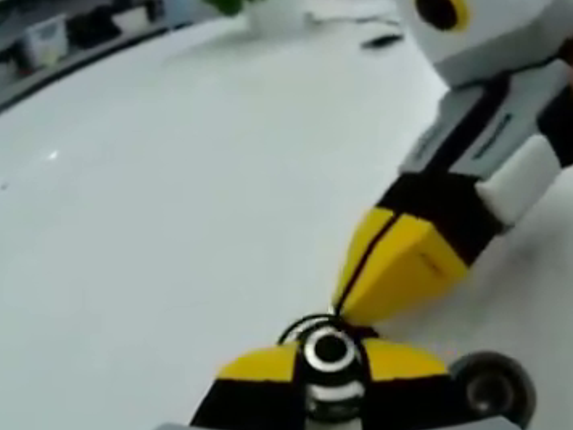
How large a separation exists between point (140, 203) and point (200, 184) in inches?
2.01

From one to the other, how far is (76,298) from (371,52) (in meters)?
0.549

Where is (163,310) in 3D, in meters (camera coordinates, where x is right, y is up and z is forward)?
(-0.067, -0.052, 0.173)

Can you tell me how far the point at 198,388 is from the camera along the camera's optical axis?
13.7 cm

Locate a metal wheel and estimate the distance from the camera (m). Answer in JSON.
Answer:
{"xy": [330, 351], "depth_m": 0.123}

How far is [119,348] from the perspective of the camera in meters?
0.155

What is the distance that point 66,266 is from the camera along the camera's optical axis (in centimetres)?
20.6

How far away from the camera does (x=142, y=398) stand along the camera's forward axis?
0.437ft

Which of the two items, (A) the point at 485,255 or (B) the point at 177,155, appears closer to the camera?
(A) the point at 485,255

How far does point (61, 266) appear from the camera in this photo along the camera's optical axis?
20.7cm

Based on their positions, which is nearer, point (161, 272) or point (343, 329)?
point (343, 329)

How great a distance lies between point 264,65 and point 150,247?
0.409 m

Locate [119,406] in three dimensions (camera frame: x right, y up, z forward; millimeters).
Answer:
(-80, -90, 129)

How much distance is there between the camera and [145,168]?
29.8 centimetres

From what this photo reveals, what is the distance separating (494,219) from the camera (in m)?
0.101

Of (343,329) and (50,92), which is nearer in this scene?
(343,329)

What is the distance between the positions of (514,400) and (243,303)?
13.3cm

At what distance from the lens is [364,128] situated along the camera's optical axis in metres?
0.303
